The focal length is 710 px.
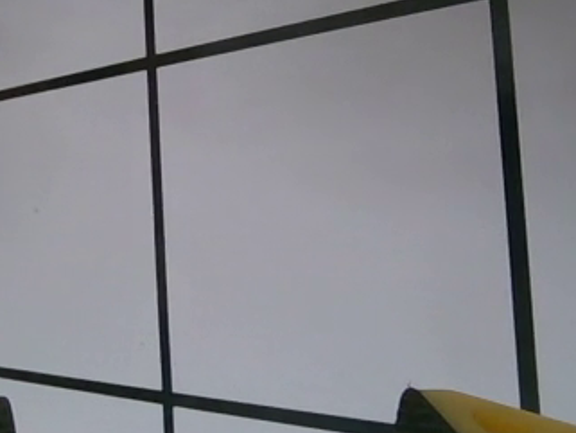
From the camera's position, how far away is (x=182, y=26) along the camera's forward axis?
0.20 m

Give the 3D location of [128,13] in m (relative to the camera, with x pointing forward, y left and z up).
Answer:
(0.213, 0.049, 0.063)

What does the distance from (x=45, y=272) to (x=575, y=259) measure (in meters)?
0.16

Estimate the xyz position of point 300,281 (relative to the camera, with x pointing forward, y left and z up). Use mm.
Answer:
(187, -3, -17)

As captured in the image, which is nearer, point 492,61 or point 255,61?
point 492,61

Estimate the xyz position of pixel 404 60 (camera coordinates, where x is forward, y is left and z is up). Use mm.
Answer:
(172, -27, 37)

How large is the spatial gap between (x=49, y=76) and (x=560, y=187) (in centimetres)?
16.2

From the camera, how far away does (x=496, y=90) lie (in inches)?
6.37

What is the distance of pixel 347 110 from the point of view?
179 mm

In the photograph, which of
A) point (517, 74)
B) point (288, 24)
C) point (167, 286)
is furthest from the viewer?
point (167, 286)

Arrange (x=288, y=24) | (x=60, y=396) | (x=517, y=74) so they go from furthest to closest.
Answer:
(x=60, y=396) > (x=288, y=24) > (x=517, y=74)

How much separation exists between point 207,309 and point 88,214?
2.12 inches

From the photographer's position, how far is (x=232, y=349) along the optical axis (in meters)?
0.20

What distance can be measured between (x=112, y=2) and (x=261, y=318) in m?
0.11

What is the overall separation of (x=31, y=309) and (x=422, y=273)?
0.14 m

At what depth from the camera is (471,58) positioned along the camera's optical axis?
6.45 inches

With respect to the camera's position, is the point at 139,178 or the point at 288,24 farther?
the point at 139,178

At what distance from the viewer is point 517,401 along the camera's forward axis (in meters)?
0.16

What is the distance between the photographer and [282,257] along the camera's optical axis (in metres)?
0.19

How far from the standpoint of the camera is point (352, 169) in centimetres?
17.9

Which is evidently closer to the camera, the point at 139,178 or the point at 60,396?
the point at 139,178

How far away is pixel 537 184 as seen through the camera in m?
0.16

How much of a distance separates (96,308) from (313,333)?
77mm
